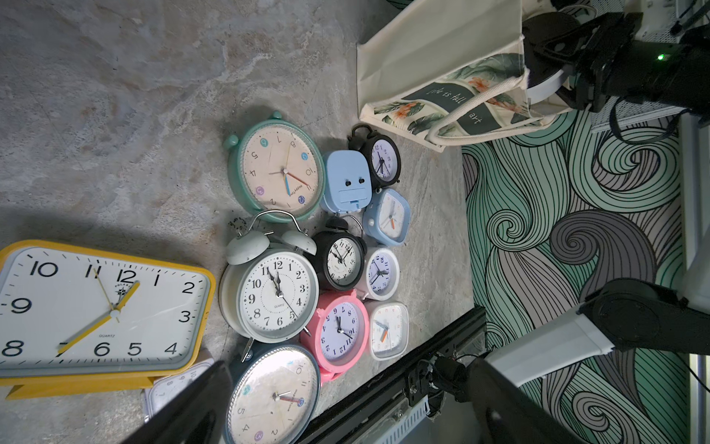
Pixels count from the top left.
Say the depth of the surface at <66, 133>. Answer in mm.

226 millimeters

Which is at less depth: the surface at <572, 228> or the surface at <277, 44>?

the surface at <277, 44>

Tell me: the surface at <558, 52> or the surface at <479, 188>, which is nearer the camera?

the surface at <558, 52>

Relative to the surface at <166, 395>, how far back does the surface at <438, 256> sit in mm?

371 millimeters

